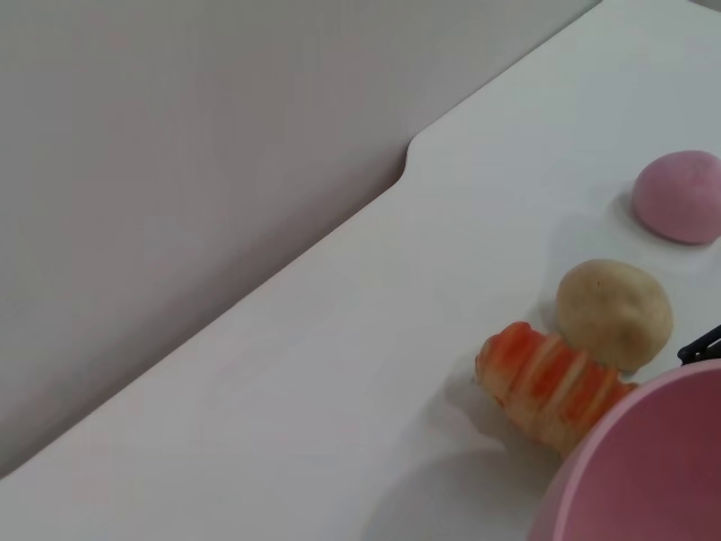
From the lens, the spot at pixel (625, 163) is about 52.7 centimeters away.
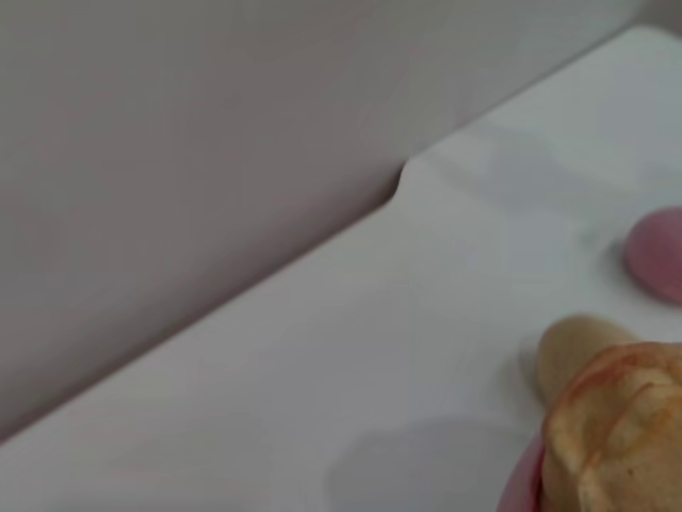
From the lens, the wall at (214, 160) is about 34.5 centimeters away.
